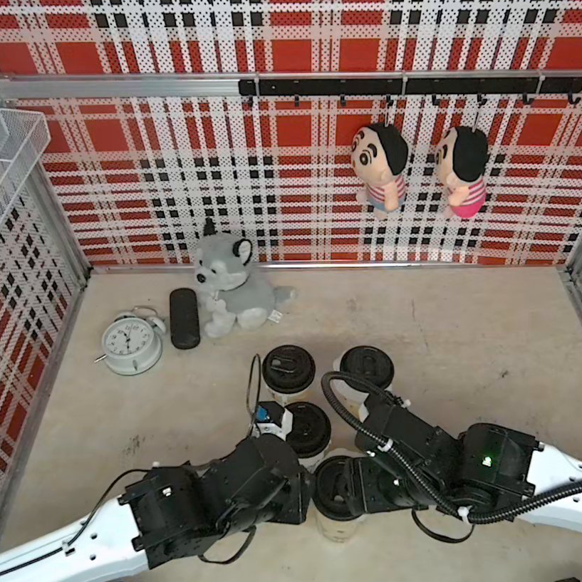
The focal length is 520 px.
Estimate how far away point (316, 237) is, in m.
1.25
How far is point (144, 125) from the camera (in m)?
0.99
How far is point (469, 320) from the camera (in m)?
1.14
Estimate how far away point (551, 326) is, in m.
1.13
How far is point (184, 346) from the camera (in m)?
1.08
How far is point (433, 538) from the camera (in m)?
0.61
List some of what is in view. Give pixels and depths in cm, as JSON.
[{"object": "black glasses case", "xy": [184, 303], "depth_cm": 115.1}, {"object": "hanging doll pink dress", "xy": [464, 152], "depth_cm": 97.5}, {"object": "white alarm clock", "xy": [132, 345], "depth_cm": 104.7}, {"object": "grey husky plush toy", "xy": [234, 295], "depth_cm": 104.6}, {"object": "black hook rail", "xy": [527, 87], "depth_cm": 90.3}, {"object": "hanging doll blue shorts", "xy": [378, 149], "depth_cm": 93.0}]
